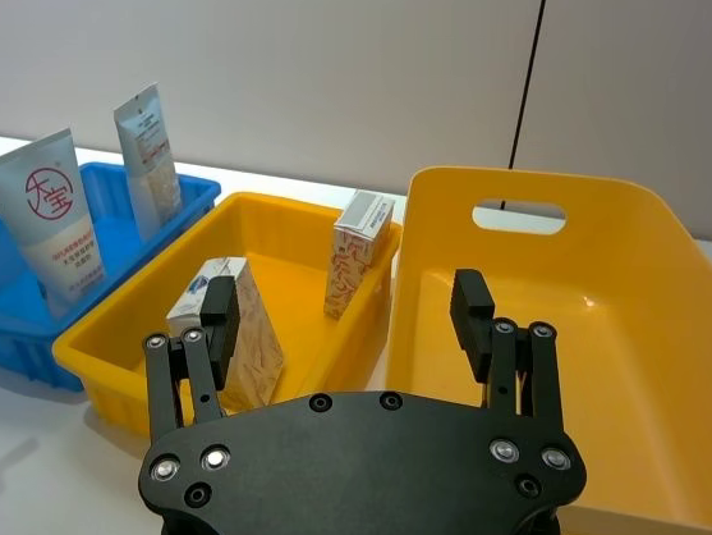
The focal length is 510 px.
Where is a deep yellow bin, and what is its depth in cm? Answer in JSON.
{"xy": [281, 234], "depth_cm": 50.5}
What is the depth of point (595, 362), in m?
0.406
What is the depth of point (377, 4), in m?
0.541
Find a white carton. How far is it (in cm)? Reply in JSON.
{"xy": [362, 227], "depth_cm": 38.8}
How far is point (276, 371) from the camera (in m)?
0.381
